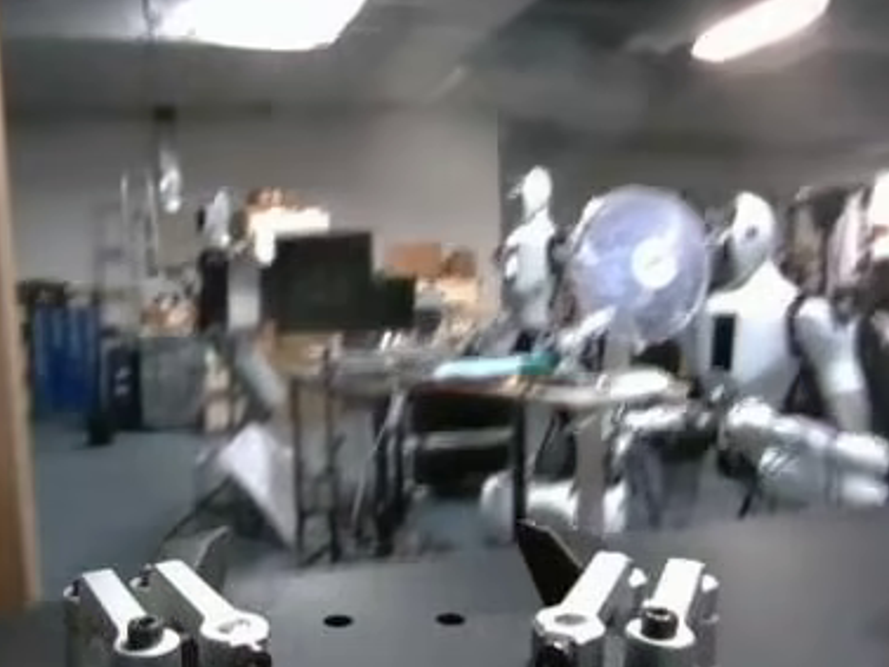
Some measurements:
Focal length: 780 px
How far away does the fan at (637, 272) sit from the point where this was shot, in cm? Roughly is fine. 174 cm
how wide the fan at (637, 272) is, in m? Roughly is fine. 0.31 m
